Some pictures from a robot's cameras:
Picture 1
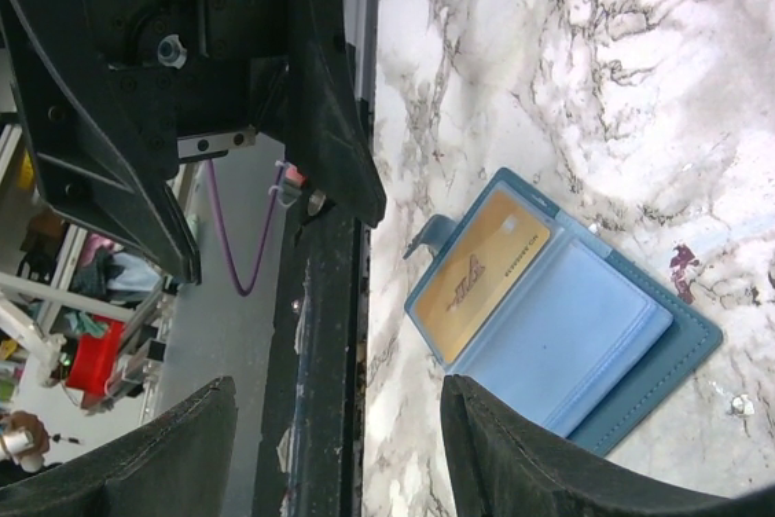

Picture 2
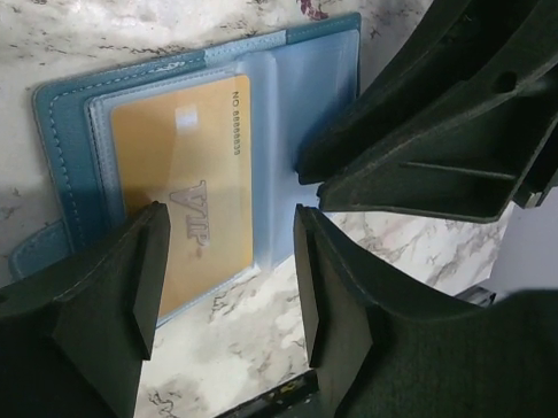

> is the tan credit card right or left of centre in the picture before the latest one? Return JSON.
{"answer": "right"}
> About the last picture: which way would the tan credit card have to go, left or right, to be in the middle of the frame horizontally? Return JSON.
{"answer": "right"}
